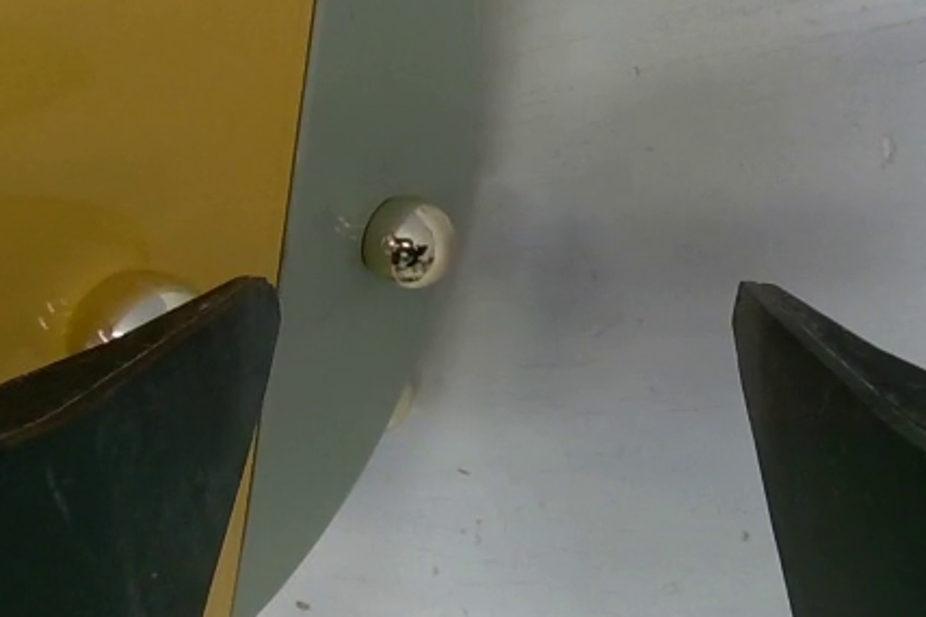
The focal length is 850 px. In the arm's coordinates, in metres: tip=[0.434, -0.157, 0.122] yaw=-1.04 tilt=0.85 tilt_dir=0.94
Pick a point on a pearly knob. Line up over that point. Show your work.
Pearly knob: at (126, 308)
Where the gripper would land: (663, 220)
Error right in the image ≈ -0.052 m
Error up in the image ≈ 0.000 m
Image right, in the arm's axes = (cos(yaw), sin(yaw)) = (cos(-1.04), sin(-1.04)) = (0.506, -0.862)
Image up, in the arm's axes = (-sin(yaw), cos(yaw)) = (0.862, 0.506)
Move = error right × image right + error up × image up = -0.052 × (0.506, -0.862) + 0.000 × (0.862, 0.506) = (-0.026, 0.045) m
Target = tip + move = (0.434, -0.157) + (-0.026, 0.045) = (0.408, -0.112) m
Length of the move = √((-0.026)² + 0.045²) = 0.052 m
Lined up already (within 0.02 m)? 0.052 ≥ 0.02, so no
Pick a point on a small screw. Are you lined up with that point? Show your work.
Small screw: at (412, 247)
Where the gripper would land: (663, 220)
Error right in the image ≈ -0.043 m
Error up in the image ≈ 0.000 m
Image right, in the arm's axes = (cos(yaw), sin(yaw)) = (cos(-1.04), sin(-1.04)) = (0.506, -0.862)
Image up, in the arm's axes = (-sin(yaw), cos(yaw)) = (0.862, 0.506)
Move = error right × image right + error up × image up = -0.043 × (0.506, -0.862) + 0.000 × (0.862, 0.506) = (-0.022, 0.037) m
Target = tip + move = (0.434, -0.157) + (-0.022, 0.037) = (0.412, -0.120) m
Length of the move = √((-0.022)² + 0.037²) = 0.043 m
Lined up (within 0.02 m)? 0.043 ≥ 0.02, so no
